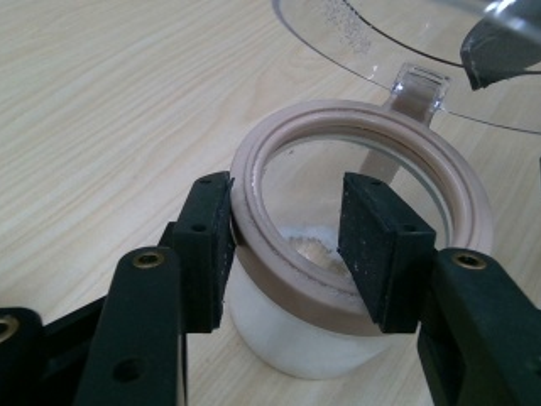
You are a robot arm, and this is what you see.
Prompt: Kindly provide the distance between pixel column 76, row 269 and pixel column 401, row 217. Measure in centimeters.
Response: 16.8 cm

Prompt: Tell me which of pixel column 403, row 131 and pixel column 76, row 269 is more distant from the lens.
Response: pixel column 76, row 269

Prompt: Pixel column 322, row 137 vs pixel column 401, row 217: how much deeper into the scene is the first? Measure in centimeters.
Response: 5.4 cm

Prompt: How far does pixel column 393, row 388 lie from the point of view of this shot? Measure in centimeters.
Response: 16.8 cm

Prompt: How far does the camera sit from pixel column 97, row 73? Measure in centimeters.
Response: 27.2 cm

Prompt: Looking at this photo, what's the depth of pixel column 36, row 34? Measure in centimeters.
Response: 29.2 cm

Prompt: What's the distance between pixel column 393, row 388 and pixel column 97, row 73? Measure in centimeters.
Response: 28.0 cm

